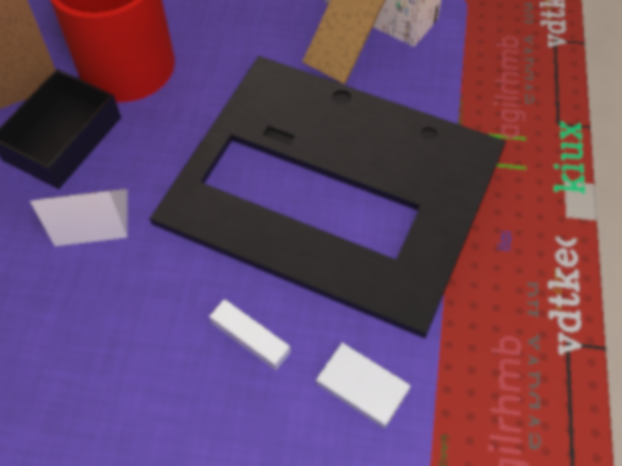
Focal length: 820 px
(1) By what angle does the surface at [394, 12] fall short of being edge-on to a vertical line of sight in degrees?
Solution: 0
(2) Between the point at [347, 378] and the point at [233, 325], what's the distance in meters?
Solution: 0.082
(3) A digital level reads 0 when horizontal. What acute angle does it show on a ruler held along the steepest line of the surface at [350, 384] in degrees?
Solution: 0
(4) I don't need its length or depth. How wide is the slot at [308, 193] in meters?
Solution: 0.049
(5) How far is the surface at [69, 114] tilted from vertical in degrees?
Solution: 90
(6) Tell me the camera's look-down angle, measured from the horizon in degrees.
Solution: 60
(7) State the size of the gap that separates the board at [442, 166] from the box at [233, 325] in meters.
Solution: 0.034
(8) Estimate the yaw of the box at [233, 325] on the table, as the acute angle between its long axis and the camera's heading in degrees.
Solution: 52
